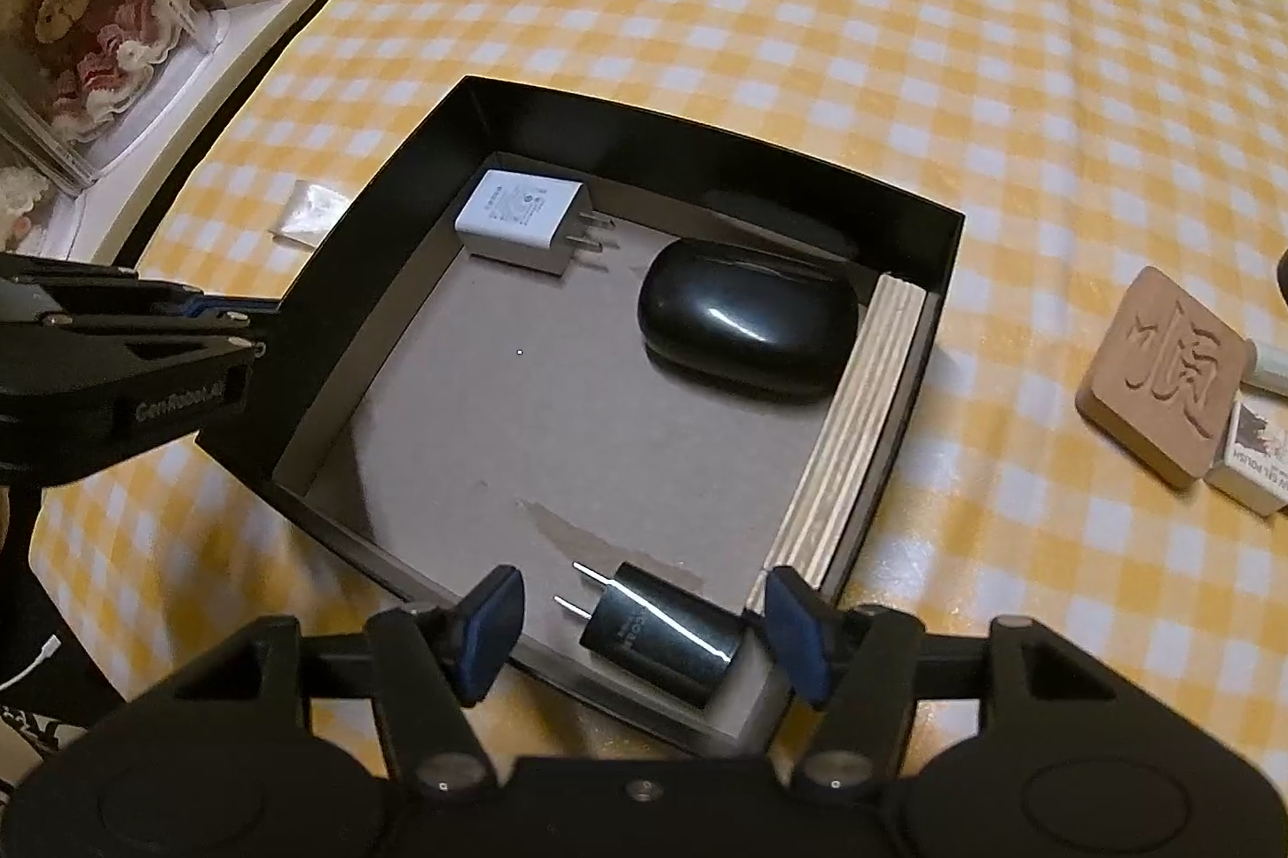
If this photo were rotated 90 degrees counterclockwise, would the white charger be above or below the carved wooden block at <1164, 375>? below
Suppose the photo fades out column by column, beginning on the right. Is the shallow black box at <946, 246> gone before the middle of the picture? yes
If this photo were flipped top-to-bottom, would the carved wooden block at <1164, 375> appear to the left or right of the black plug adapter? right
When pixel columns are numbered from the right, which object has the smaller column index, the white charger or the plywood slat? the plywood slat
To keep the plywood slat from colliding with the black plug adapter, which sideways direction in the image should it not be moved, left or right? left
